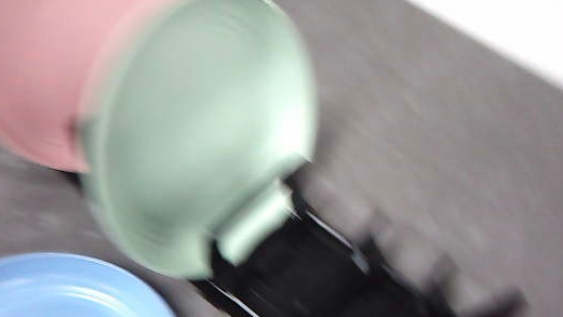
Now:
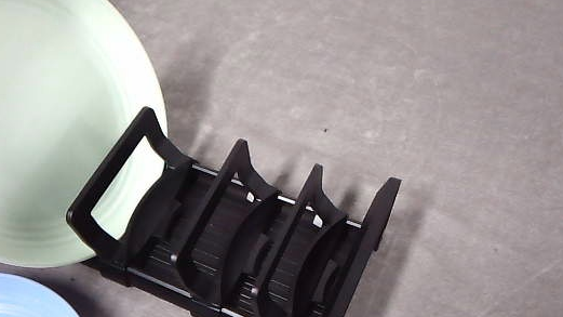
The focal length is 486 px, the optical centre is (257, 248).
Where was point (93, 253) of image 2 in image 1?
[205, 273]
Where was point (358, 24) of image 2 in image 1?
[483, 131]
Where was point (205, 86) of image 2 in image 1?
[332, 143]
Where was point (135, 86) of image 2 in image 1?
[287, 130]
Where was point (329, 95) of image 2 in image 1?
[444, 189]
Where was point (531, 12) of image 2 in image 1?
out of view
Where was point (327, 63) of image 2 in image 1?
[449, 158]
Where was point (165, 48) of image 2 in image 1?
hidden
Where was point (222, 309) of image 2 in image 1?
out of view
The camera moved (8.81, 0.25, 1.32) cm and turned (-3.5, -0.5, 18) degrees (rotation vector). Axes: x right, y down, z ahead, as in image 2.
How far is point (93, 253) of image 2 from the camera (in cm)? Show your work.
In image 1: (205, 273)
Lens distortion: small
With the camera's turn undone = (205, 273) rotated by (3.5, 0.5, -18) degrees = (215, 258)
Shift in x = 215 − 93 = 122 px
Pixels from centre = 215 − 257 = -42 px
Depth = (focal length × move right − pixels from centre × move ahead) ÷ shift = (486 × 8.81 − (-42) × 1.32) ÷ 122 = (4281.66 − (-55.44)) ÷ 122 = 4337.1 ÷ 122 = 35.6 cm
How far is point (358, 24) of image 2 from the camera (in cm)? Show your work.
In image 1: (483, 131)
Lens distortion: small
With the camera's turn undone = (483, 131) rotated by (3.5, 0.5, -18) degrees = (440, 32)
Shift in x = 440 − 358 = 82 px
Pixels from centre = 440 − 257 = 183 px
Depth = (focal length × move right − pixels from centre × move ahead) ÷ shift = (486 × 8.81 − 183 × 1.32) ÷ 82 = (4281.66 − 241.56) ÷ 82 = 4040.1 ÷ 82 = 49.3 cm
